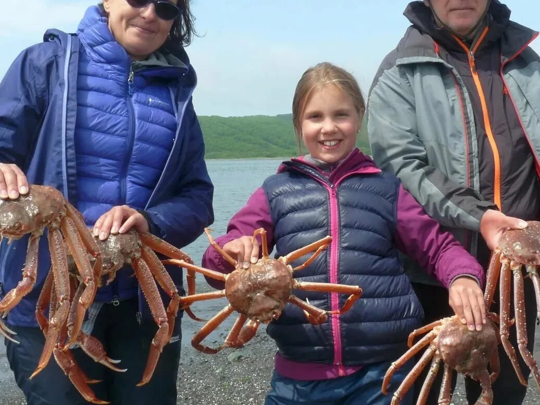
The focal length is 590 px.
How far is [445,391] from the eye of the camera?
2.96 meters

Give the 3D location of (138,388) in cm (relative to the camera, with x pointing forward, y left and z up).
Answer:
(295, 64, -91)

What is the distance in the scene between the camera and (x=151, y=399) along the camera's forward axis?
2987 millimetres

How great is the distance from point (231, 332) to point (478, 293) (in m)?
1.18

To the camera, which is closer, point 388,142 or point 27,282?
point 27,282

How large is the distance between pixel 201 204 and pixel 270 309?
857mm

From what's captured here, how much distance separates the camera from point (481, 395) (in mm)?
2947

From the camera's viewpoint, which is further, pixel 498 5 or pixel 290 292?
pixel 498 5

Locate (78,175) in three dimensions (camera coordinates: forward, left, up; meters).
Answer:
(2.85, 0.90, 0.13)

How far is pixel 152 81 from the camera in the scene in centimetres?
310

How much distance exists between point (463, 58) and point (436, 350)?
154 cm

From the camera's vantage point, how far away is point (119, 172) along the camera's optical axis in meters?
2.92

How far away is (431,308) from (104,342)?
1.71m

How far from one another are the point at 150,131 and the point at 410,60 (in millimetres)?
1389

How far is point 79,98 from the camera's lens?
2872 millimetres

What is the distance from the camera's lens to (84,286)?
2.68 metres

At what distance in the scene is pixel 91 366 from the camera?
287 cm

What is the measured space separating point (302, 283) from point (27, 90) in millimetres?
1542

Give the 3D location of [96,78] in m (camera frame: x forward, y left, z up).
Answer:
(2.92, 0.84, 0.60)

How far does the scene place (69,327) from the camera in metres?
2.58
